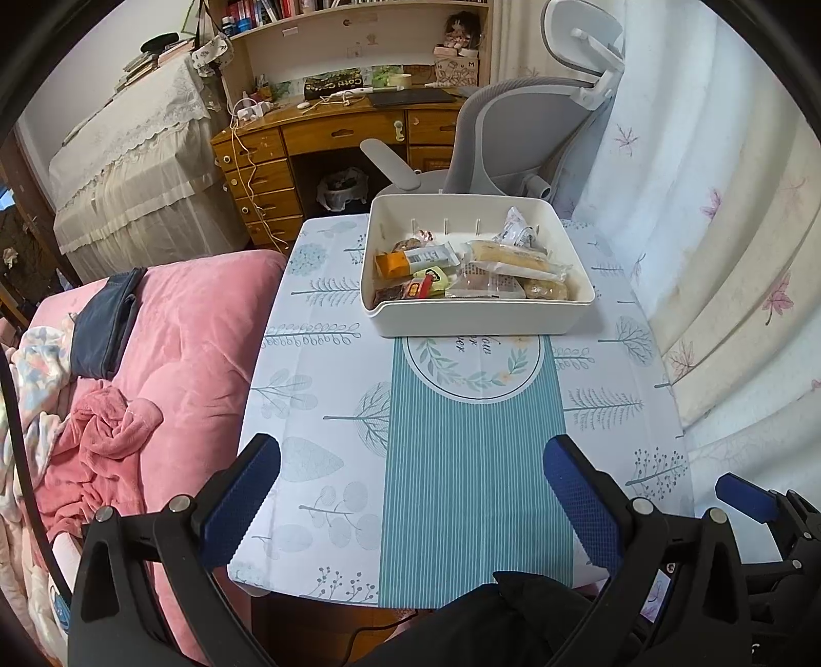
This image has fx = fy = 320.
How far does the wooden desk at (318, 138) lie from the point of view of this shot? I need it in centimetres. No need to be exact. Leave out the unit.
101
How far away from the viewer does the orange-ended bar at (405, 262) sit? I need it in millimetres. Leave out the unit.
471
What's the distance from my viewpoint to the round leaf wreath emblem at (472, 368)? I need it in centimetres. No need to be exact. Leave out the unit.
42
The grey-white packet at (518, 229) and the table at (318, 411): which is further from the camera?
grey-white packet
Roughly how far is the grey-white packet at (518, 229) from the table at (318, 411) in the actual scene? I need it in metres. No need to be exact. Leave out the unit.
0.42
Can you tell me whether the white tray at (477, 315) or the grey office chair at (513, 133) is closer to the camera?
white tray
